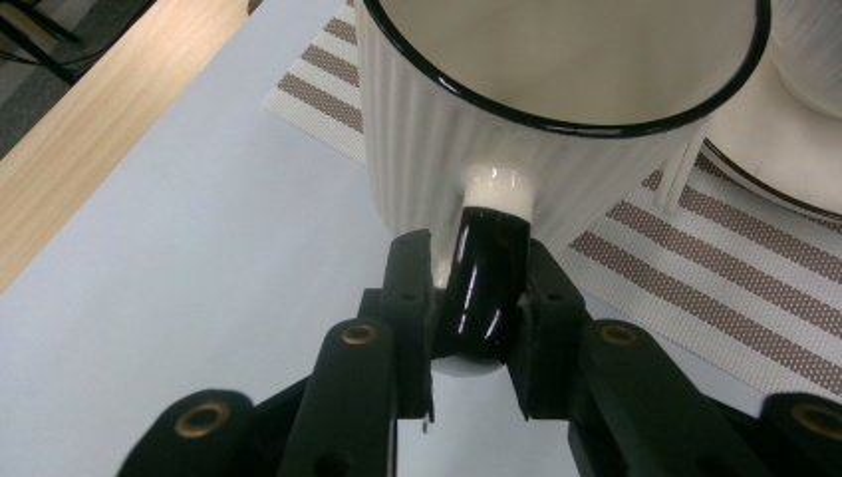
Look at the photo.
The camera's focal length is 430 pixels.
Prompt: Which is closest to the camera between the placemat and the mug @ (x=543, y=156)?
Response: the mug

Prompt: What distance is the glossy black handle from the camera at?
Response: 7.2 centimetres

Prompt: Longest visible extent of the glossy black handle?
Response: 2.5 centimetres

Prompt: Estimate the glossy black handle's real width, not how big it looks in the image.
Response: 1.3 centimetres

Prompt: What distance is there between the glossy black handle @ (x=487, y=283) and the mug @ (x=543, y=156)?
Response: 2.2 centimetres

